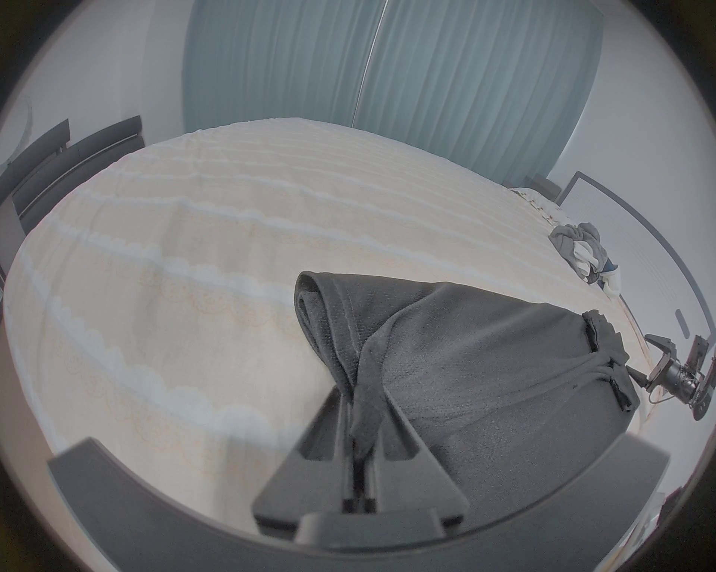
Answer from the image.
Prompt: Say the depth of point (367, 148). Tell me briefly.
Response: The depth of point (367, 148) is 51.6 centimetres.

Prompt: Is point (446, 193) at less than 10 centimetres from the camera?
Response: no

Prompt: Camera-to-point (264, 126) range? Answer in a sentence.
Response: Seen from the camera, point (264, 126) lies at a depth of 53.7 centimetres.

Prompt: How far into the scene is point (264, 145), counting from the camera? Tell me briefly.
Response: The distance from the camera to point (264, 145) is 33.2 centimetres.

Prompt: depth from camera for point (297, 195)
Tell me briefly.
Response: The depth at point (297, 195) is 20.3 centimetres.

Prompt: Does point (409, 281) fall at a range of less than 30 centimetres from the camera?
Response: yes

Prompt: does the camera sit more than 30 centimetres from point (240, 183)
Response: no

